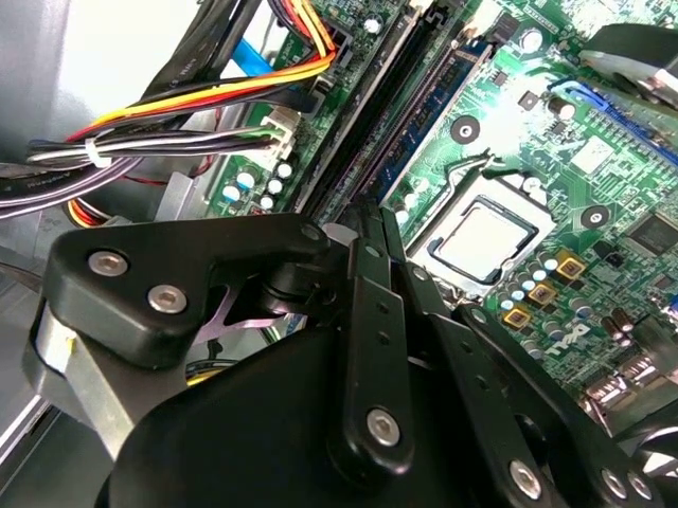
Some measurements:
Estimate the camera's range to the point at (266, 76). 12.7 centimetres
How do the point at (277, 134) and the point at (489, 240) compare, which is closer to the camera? The point at (277, 134)
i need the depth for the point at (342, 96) 16.8 centimetres
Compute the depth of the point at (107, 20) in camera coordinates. 17.8 centimetres
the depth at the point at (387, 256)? 12.7 centimetres
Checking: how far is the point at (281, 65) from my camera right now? 16.8 centimetres
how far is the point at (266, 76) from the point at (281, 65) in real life 4.6 centimetres
